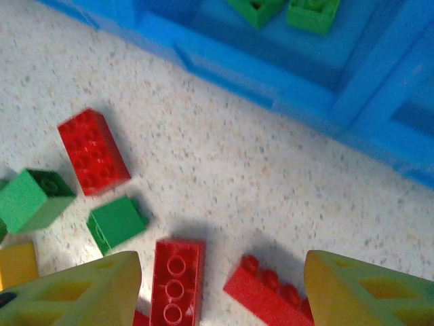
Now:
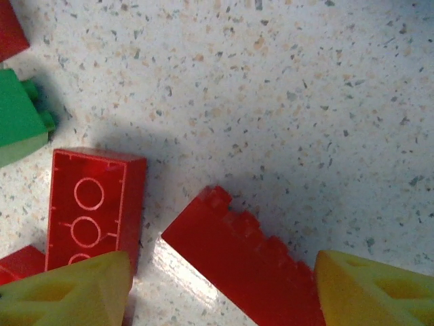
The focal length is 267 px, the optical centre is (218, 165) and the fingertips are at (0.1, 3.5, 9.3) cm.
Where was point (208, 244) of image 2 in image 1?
[249, 290]
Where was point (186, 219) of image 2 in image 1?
[234, 277]
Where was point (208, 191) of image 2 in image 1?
[244, 258]
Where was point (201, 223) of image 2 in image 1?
[244, 278]
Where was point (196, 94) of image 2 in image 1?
[231, 200]
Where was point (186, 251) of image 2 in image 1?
[237, 296]
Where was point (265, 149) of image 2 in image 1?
[275, 230]
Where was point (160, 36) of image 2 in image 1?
[207, 169]
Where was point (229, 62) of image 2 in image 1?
[248, 181]
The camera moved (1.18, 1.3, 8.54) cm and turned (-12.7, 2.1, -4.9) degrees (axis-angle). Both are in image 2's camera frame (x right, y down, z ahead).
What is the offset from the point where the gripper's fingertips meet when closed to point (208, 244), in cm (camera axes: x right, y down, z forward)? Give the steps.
In image 1: (249, 290)
Lens distortion: small
Without the rotation = (249, 290) rotated by (12.7, -2.1, 4.9) degrees = (230, 225)
Parallax in x = 230 - 208 = 22 px
Pixels from centre = 230 - 218 = 12 px
Depth = (focal length × move right - pixels from centre × move ahead) / parallax = (267 × 1.18 - 12 × 8.54) / 22 = (315.06 - 102.48) / 22 = 212.58 / 22 = 9.7 cm
Right of the camera = (x - centre x) × depth / focal length = (208 - 218) × 9.7 / 267 = -0.4 cm
Down from the camera = (y - centre y) × depth / focal length = (244 - 165) × 9.7 / 267 = 2.9 cm
From the fingertips = (right, down, depth) - fingertips = (-0.4, 2.9, 9.7) - (0.1, 3.5, 9.3) = (-0.5, -0.6, 0.4) cm
If I closed now, would that point be between the fingertips? maybe
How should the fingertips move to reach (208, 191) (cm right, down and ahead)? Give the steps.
In image 1: (244, 258)
Lens distortion: small
Without the rotation = (244, 258) rotated by (12.7, -2.1, 4.9) degrees = (228, 197)
Parallax in x = 228 - 208 = 20 px
Pixels from centre = 228 - 218 = 10 px
Depth = (focal length × move right - pixels from centre × move ahead) / parallax = (267 × 1.18 - 10 × 8.54) / 20 = (315.06 - 85.4) / 20 = 229.66 / 20 = 11.5 cm
Right of the camera = (x - centre x) × depth / focal length = (208 - 218) × 11.5 / 267 = -0.4 cm
Down from the camera = (y - centre y) × depth / focal length = (191 - 165) × 11.5 / 267 = 1.1 cm
From the fingertips = (right, down, depth) - fingertips = (-0.4, 1.1, 11.5) - (0.1, 3.5, 9.3) = (-0.5, -2.4, 2.2) cm
If I closed now, would that point be between the fingertips? no
